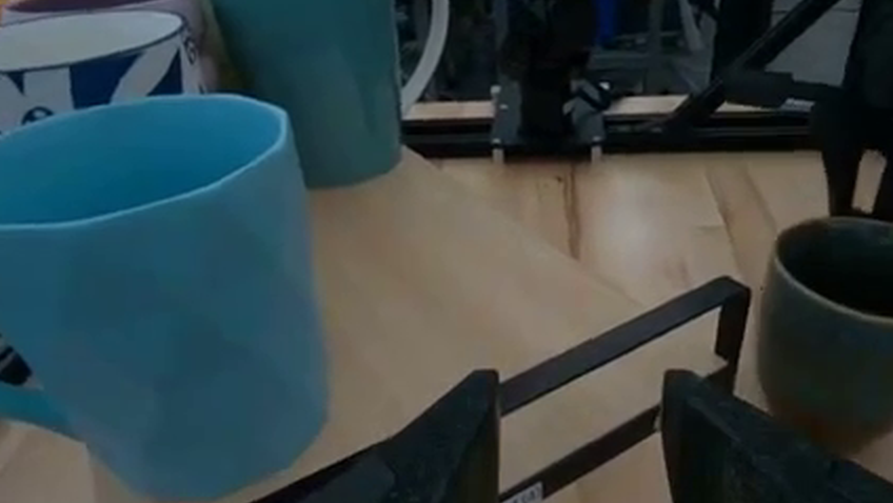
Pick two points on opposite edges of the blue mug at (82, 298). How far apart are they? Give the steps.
True size ≈ 9.9 cm
Endpoints: (67, 115), (95, 457)
Size in pixels = √((95 − 67)² + (457 − 115)²) = 343 px
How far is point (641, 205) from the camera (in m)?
0.650
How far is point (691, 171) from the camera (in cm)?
70.8
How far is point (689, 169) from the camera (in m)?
0.713
